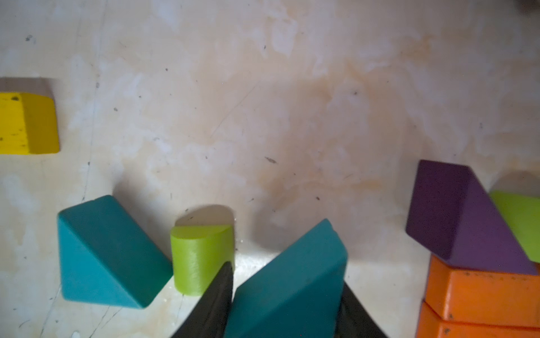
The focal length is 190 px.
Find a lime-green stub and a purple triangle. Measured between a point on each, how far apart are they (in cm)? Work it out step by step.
Lime-green stub: at (201, 257), depth ≈ 10.2 cm
Purple triangle: at (462, 216), depth ≈ 8.3 cm
Offset in the image plane ≈ 12.5 cm
Depth offset = 10.2 - 8.3 = 1.9 cm
Straight-line distance = √(offset in the image plane² + depth offset²) = √(12.5² + 1.9²) = 12.6 cm
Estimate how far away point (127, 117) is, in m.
0.110
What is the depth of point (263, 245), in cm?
11.6
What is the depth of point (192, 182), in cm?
11.3
